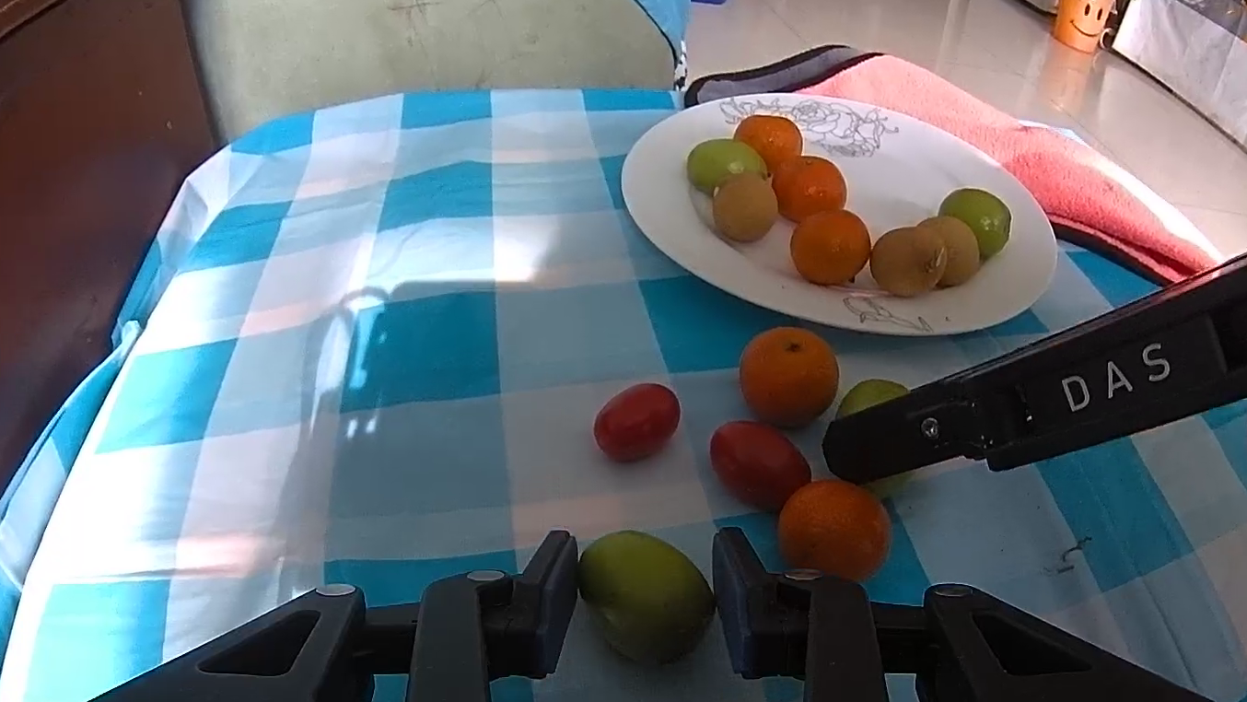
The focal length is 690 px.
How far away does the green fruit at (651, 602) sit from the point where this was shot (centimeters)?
13.9
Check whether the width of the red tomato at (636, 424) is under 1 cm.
No
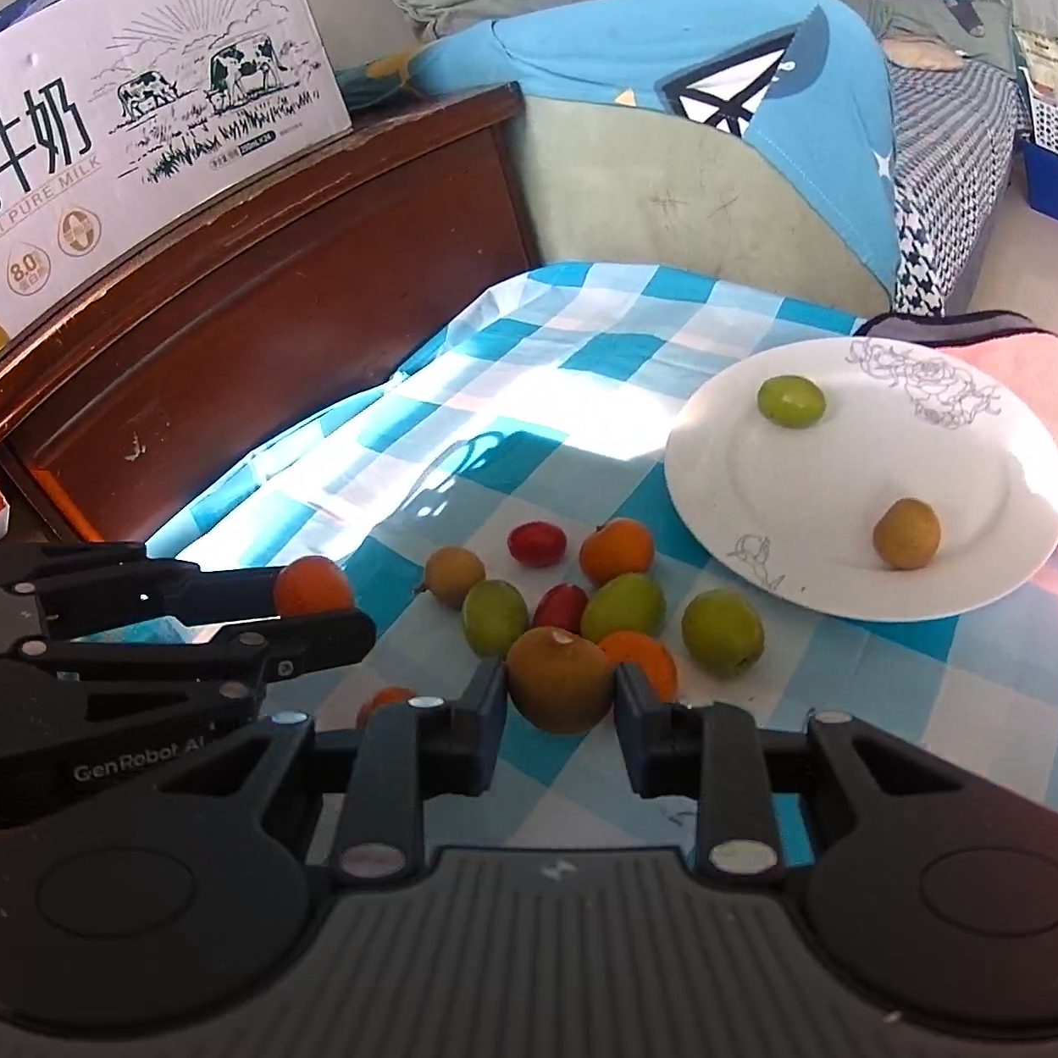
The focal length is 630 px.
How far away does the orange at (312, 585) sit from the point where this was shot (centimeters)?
19.0
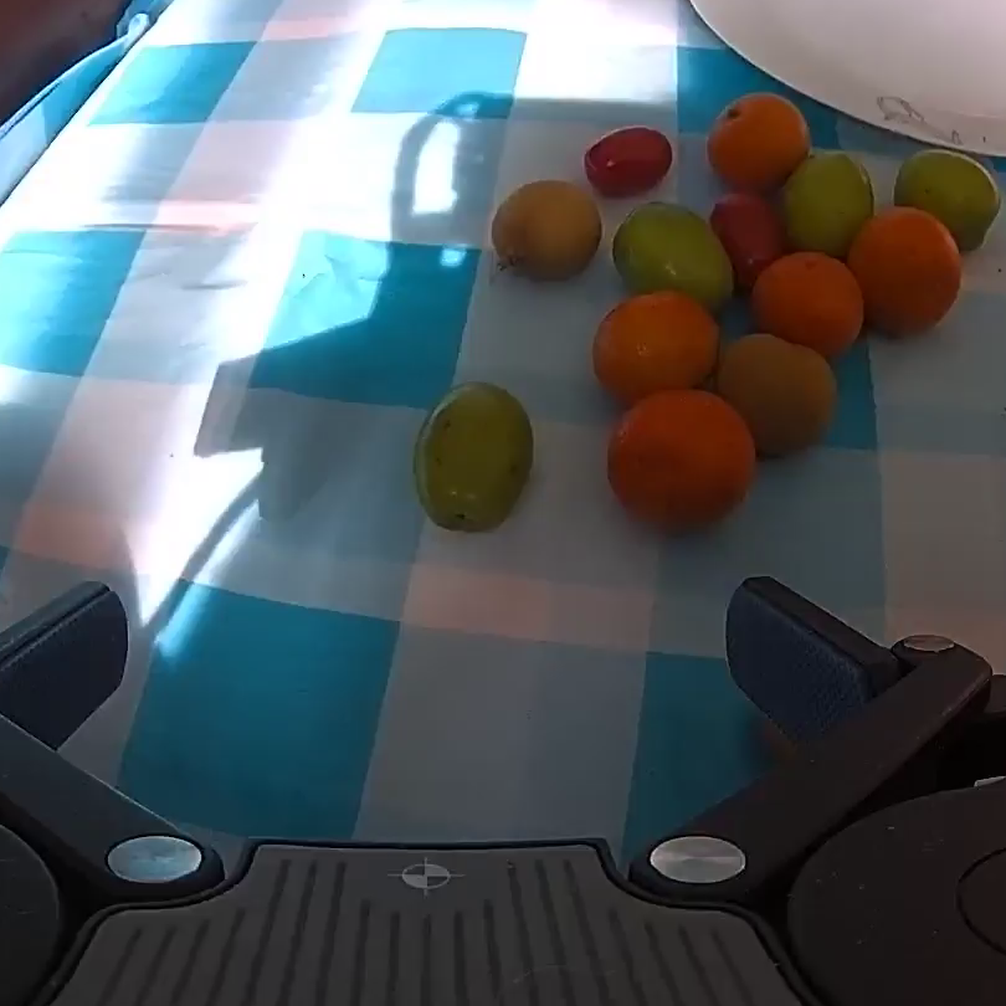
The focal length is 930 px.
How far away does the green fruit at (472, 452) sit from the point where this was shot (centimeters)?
20.6
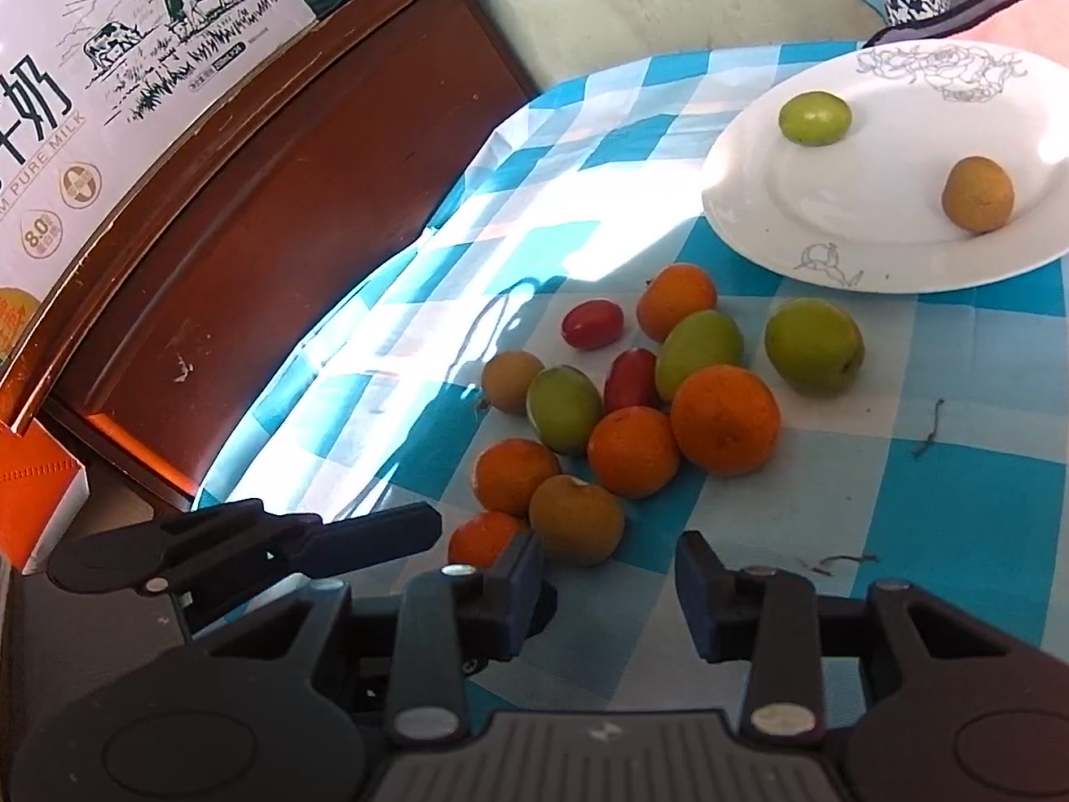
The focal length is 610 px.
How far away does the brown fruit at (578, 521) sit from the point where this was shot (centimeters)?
18.3
